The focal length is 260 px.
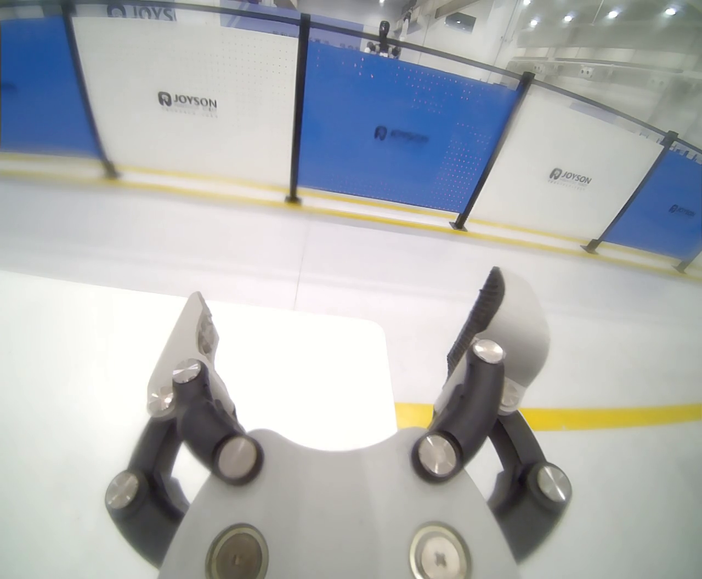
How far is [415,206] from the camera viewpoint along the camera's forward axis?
7.314ft

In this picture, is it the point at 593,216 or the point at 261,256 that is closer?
the point at 261,256

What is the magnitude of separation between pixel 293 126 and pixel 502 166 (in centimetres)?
161.8

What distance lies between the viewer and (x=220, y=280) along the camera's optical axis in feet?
4.46

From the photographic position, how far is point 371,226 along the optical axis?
6.525 ft

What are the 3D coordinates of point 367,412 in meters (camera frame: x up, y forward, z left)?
(-0.192, 0.369, -0.025)

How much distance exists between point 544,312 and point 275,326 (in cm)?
175.6

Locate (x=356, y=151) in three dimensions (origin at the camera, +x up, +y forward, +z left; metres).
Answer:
(0.916, 1.928, -0.052)

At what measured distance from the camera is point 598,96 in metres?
1.80

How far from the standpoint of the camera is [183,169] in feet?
6.44

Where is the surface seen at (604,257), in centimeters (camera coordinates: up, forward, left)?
(17.1, 232.4, -236.3)

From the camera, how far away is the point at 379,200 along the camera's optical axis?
218.5cm

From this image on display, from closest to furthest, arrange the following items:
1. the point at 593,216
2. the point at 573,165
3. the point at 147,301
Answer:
the point at 147,301
the point at 573,165
the point at 593,216

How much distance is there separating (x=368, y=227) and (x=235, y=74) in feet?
4.26

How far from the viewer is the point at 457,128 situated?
185.3 cm

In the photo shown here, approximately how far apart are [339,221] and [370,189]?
16.26 inches

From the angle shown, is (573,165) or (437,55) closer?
(437,55)

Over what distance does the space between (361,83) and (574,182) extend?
1.95 metres

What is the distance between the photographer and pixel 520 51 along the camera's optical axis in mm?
1682

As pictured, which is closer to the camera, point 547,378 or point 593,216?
point 547,378

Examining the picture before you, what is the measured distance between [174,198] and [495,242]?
2.48 meters

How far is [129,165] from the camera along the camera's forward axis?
6.289 ft

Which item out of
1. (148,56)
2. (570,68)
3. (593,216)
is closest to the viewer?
(148,56)
